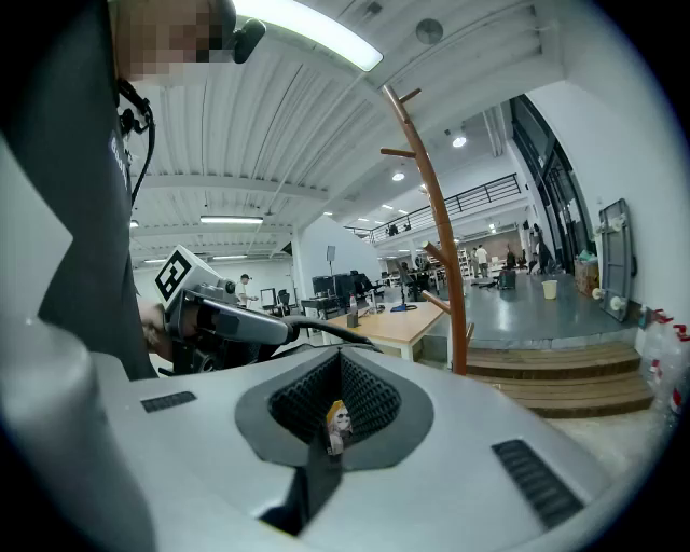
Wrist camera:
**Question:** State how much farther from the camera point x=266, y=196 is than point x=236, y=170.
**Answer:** approx. 0.89 m

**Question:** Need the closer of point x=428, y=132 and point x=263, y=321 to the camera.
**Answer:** point x=263, y=321

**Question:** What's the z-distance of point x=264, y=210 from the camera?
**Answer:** approx. 3.23 m

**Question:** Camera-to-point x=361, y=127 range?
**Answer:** approx. 1.58 m

